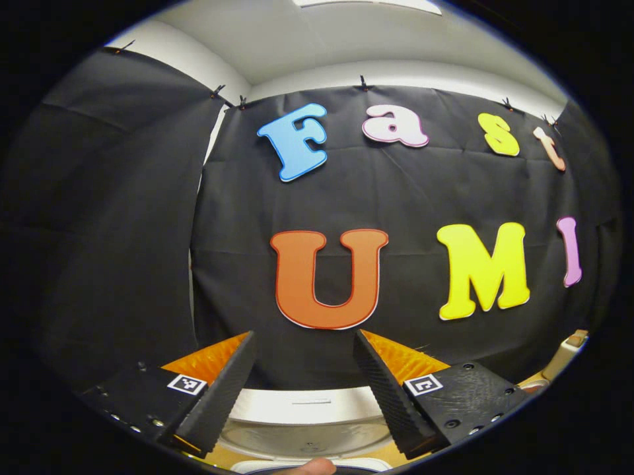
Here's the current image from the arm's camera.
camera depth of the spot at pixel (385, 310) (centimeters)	46.4
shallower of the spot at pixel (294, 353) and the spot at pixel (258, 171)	spot at pixel (294, 353)
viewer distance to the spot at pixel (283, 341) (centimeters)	47.2
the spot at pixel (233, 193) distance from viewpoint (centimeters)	61.0
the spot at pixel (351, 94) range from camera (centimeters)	64.6
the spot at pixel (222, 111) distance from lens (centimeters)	70.4
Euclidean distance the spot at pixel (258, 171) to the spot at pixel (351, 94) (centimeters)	51.9
